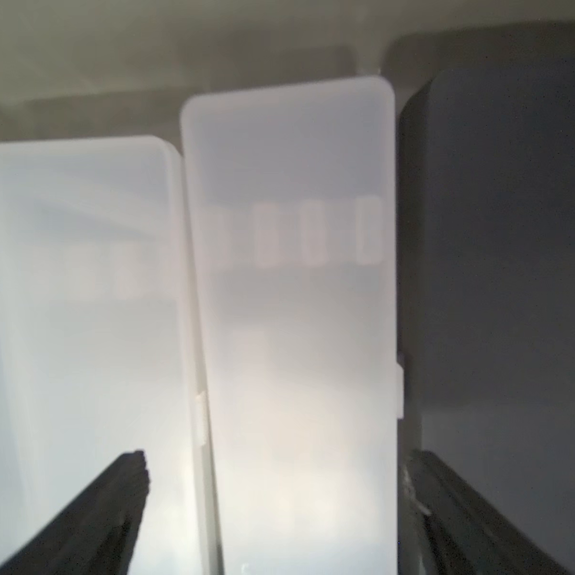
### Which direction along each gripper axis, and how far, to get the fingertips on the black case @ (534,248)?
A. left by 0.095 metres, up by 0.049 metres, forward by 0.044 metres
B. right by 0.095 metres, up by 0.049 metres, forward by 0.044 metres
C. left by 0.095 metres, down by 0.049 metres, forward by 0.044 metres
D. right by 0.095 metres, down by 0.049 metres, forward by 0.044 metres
B. right by 0.095 metres, up by 0.049 metres, forward by 0.044 metres

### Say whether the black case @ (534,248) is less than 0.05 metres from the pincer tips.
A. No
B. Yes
A. No

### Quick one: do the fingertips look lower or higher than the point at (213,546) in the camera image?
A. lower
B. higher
B. higher

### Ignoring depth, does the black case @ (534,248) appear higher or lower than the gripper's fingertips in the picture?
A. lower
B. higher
B. higher

